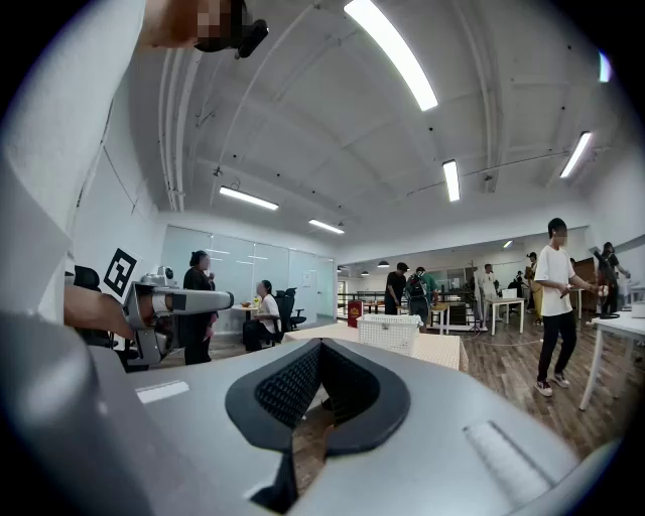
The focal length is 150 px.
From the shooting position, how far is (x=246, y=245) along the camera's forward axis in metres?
3.62

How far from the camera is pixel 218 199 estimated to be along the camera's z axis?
3204 mm

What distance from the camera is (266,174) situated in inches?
122.12

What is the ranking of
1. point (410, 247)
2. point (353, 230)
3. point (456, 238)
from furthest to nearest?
point (353, 230) > point (410, 247) > point (456, 238)

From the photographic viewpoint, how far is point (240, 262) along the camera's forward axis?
3.46 m

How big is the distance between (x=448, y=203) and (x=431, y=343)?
4.15 metres

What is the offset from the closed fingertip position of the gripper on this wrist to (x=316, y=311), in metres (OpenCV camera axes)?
(-0.221, 1.721, 4.892)

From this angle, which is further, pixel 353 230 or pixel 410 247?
pixel 353 230

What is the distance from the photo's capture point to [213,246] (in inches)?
120.92

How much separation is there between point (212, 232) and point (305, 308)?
11.185 ft

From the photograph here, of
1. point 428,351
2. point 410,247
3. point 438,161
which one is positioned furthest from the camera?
point 410,247

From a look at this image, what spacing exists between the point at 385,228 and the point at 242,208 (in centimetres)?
431.3

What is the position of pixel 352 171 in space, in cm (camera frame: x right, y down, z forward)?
(65.3, -201.1, 316.7)

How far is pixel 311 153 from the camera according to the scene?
267.3 cm

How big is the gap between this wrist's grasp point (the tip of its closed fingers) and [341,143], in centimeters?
324.6

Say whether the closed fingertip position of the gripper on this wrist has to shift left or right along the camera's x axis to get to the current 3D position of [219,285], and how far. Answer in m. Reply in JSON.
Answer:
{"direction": "left", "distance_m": 2.367}

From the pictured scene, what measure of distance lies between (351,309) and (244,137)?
10.875ft

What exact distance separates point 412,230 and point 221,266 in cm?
515.3

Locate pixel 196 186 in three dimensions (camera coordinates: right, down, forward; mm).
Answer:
(-3075, -1755, 2823)

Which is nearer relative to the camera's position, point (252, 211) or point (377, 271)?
point (252, 211)

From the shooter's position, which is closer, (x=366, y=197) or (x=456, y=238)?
(x=456, y=238)

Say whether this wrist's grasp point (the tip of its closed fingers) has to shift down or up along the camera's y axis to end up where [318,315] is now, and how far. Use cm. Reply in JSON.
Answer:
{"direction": "down", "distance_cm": 194.6}

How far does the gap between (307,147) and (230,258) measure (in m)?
2.97

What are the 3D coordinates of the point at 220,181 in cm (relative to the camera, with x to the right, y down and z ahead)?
(-243.3, -183.2, 294.8)

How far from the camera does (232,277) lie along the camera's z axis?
3269mm

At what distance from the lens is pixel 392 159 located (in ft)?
8.85

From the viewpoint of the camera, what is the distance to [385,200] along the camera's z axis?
4183 mm
